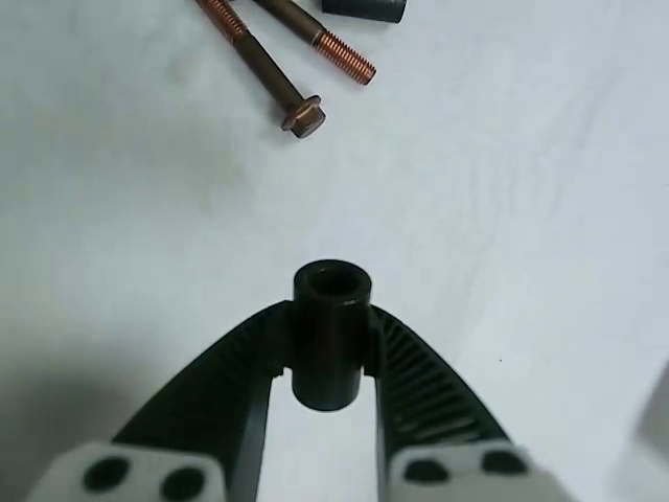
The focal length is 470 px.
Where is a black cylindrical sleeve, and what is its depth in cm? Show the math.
Location: (331, 346)
Opposite edges: (326, 411), (332, 260)
Apparent span = √((332 - 326)² + (411 - 260)²) = 151 px
Physical span ≈ 4.3 cm
Depth = focal length · physical span / apparent span = 470 · 4.3 / 151 = 13.4 cm
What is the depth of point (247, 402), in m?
0.094
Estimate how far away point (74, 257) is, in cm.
19.7
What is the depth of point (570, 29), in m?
0.223
